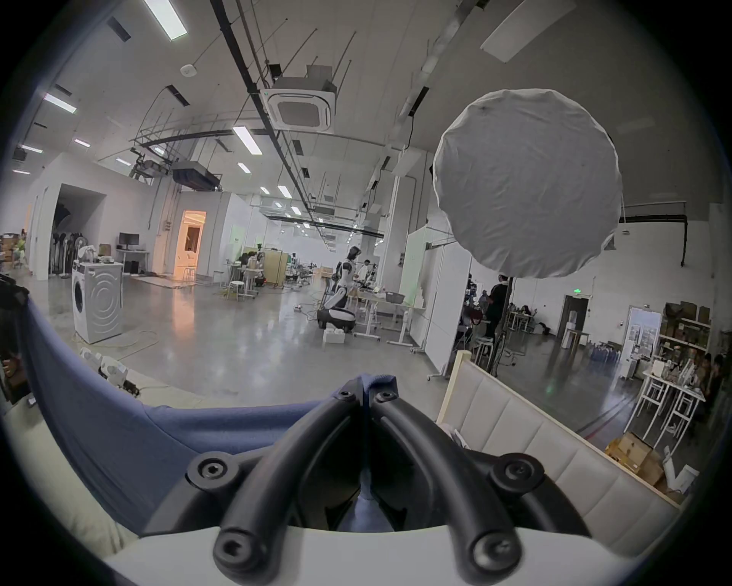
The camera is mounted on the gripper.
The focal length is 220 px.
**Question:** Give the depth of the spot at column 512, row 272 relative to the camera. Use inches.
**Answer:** 33.4 in

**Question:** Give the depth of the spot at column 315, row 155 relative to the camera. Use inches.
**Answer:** 229.7 in

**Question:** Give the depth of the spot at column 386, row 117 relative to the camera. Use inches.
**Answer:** 152.3 in

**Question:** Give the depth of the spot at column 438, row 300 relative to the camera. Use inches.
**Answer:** 121.9 in

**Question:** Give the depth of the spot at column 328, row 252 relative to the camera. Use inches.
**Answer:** 271.8 in

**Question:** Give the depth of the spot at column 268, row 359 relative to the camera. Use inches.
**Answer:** 90.5 in

